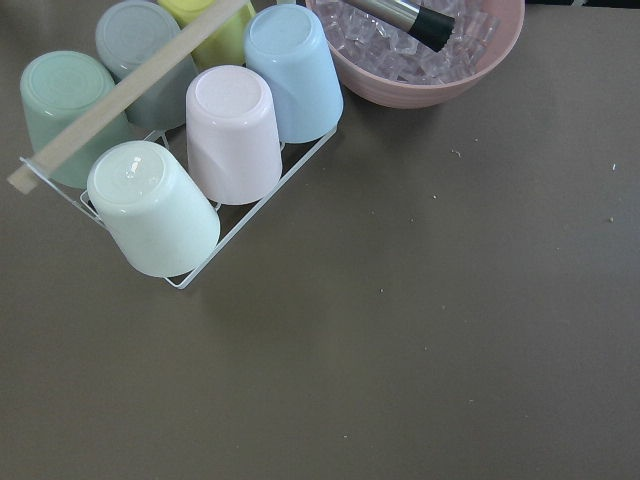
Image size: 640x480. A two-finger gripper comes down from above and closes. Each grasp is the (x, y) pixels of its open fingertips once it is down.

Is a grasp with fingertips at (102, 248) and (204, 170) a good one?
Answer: Yes

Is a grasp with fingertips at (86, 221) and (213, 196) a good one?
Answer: Yes

